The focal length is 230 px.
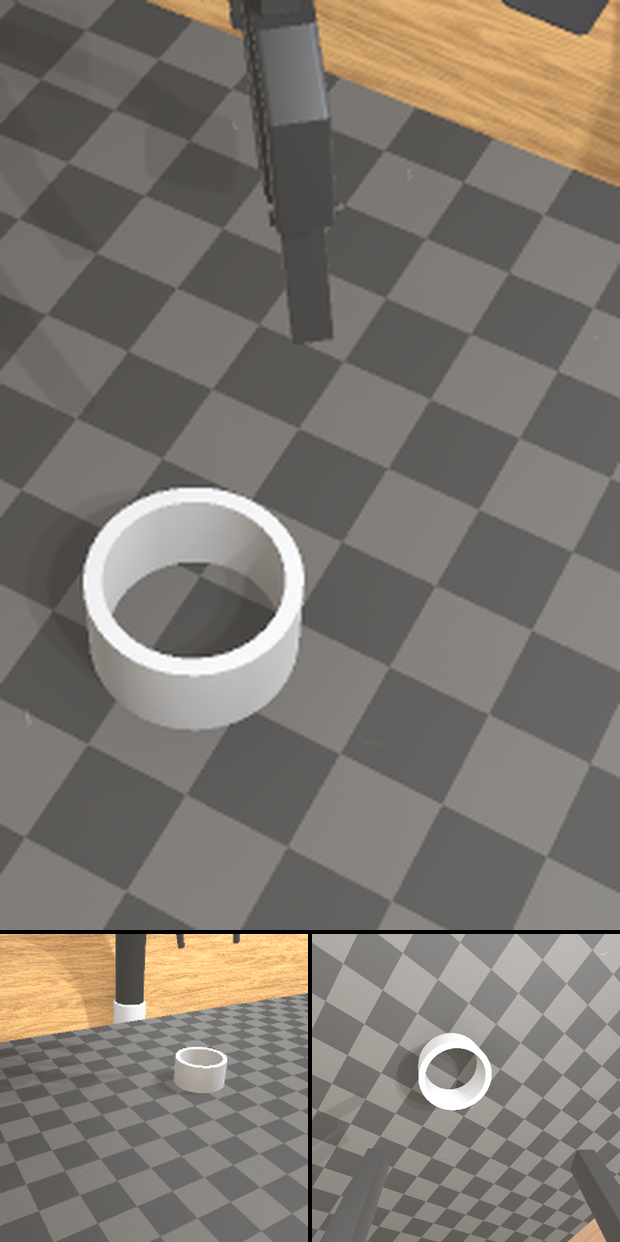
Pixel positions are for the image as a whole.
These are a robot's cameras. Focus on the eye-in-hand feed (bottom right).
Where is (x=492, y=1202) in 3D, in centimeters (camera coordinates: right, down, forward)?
(5.4, 23.3, 46.7)

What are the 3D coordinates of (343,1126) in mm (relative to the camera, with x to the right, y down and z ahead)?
(-182, 57, 332)

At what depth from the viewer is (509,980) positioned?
11.50 inches

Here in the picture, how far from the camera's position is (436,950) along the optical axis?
0.862 ft

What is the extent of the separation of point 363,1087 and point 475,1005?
19.0 centimetres

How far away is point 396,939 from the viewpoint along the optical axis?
0.251 m

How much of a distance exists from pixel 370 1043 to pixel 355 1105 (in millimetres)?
95

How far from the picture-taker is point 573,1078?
37.5 cm

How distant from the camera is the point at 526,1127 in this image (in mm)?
400

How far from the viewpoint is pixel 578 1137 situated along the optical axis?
0.435 m

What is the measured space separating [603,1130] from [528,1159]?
15.0cm

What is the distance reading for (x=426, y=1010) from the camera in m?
0.288

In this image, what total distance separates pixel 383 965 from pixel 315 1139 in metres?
0.264

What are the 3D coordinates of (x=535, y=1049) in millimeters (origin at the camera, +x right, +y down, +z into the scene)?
(102, -56, 340)

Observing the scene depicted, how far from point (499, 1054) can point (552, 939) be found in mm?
152

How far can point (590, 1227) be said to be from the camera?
204.0cm

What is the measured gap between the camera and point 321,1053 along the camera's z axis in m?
0.284
